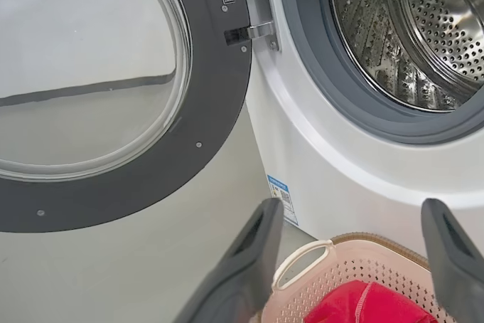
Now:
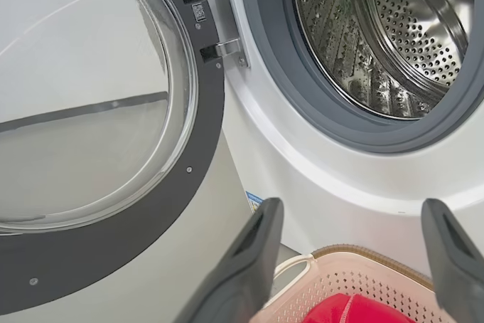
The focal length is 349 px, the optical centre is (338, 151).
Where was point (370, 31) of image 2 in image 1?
[400, 21]
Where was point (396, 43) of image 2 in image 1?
[426, 34]
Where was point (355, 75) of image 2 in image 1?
[382, 65]
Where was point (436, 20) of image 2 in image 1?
[469, 12]
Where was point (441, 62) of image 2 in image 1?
[470, 56]
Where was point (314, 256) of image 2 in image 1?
[333, 242]
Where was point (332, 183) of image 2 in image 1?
[355, 171]
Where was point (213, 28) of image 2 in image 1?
[245, 11]
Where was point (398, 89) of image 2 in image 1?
[424, 82]
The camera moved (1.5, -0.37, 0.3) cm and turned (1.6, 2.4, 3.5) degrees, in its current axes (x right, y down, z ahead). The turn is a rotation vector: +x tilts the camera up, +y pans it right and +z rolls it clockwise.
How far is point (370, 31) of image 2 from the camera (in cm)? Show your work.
Match in image 1: (400, 21)
Lens distortion: small
Corrected for the turn = (400, 21) rotated by (-1.6, -2.4, -3.5) degrees = (377, 30)
Disparity in x = 377 - 370 = 7 px, too small to triangulate
Depth ≈ 70.9 cm
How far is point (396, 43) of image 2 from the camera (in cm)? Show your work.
Match in image 1: (426, 34)
Lens distortion: small
Corrected for the turn = (426, 34) rotated by (-1.6, -2.4, -3.5) degrees = (403, 41)
Disparity in x = 403 - 396 = 7 px, too small to triangulate
Depth ≈ 70.5 cm
